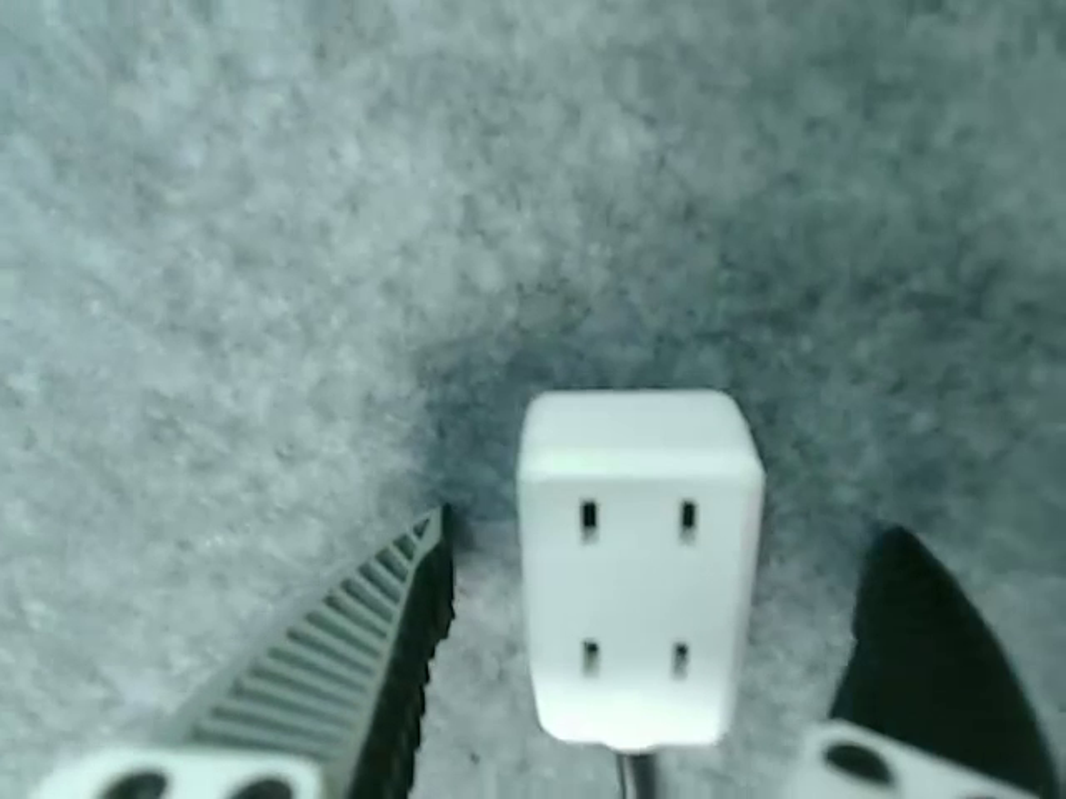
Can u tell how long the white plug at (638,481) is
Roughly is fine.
5 cm.
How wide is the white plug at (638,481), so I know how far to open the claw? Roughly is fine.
3 cm.
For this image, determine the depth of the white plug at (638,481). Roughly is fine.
9 cm.
